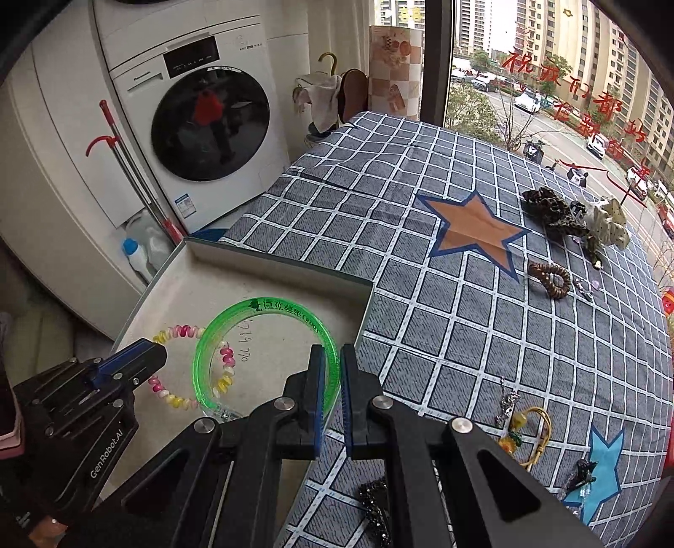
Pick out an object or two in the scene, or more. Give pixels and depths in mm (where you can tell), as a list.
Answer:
- tabletop (421, 295): 228 mm
- spiral bracelet (185, 332)
- leopard-print scrunchie (552, 210)
- brown beaded bracelet (550, 280)
- translucent green bangle (236, 332)

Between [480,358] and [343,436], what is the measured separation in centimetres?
13.0

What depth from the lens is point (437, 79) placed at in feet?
2.308

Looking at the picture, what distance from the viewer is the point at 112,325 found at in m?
0.749

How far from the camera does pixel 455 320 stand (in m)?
0.210

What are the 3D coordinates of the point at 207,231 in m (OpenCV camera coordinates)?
(-0.556, -0.258, 1.068)

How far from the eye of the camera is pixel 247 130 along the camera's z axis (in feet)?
2.940

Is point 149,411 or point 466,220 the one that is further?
point 466,220

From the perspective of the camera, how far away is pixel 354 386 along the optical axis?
0.281 ft

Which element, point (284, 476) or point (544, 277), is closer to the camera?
point (284, 476)

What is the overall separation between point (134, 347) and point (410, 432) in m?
0.183

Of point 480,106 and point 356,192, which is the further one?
point 480,106

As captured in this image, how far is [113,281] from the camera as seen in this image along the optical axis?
2.175 ft

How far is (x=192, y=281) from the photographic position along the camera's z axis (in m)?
0.257

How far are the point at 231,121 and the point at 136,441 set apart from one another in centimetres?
106.3

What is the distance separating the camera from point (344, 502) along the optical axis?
0.138 m

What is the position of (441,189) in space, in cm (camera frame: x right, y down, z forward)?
(15.3, -13.5, 31.5)

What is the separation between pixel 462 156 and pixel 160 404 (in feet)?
1.783
